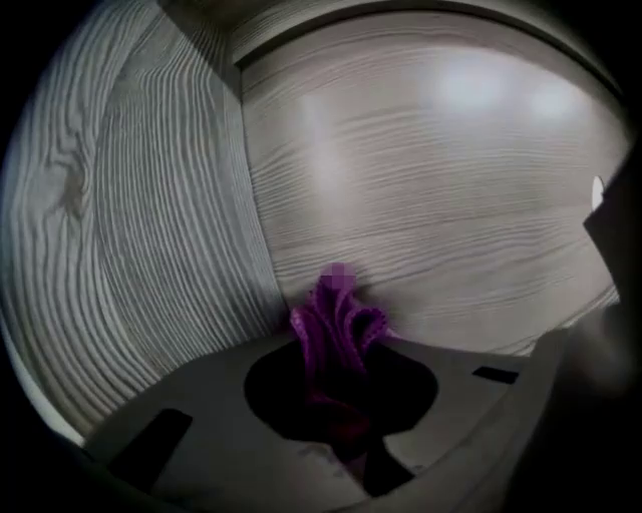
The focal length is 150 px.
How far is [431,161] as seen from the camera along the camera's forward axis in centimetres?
5.2

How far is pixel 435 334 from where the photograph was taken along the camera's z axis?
75mm

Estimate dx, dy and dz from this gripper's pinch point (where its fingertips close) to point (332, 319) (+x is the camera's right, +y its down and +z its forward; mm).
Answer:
(-5, -12, -20)

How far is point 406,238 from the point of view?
2.63 inches

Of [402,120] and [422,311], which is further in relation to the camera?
[422,311]

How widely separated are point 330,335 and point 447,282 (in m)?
0.073

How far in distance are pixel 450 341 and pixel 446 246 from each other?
6.5 cm

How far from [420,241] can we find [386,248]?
0.017m

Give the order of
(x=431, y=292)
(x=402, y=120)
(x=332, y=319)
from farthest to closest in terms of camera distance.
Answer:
1. (x=332, y=319)
2. (x=431, y=292)
3. (x=402, y=120)

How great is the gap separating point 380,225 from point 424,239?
0.073 feet

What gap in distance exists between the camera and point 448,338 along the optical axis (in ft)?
0.241

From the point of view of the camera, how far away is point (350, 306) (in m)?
0.090

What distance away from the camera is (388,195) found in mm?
64

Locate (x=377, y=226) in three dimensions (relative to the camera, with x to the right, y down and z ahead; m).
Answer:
(0.023, -0.013, 0.069)

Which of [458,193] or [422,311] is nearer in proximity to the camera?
[458,193]

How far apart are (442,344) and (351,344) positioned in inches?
2.41

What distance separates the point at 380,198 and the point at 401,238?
0.84 inches

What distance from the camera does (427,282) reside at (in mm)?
69

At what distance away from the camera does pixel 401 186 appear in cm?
6.1

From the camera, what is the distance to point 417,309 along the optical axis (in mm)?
75

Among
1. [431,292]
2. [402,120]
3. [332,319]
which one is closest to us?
[402,120]

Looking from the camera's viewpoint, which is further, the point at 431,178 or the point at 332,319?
the point at 332,319

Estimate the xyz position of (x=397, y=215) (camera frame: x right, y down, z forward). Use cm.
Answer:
(3.2, -1.7, 6.5)

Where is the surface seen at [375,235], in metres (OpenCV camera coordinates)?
(0.023, -0.009, 0.071)

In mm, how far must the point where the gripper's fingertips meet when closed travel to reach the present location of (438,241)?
88
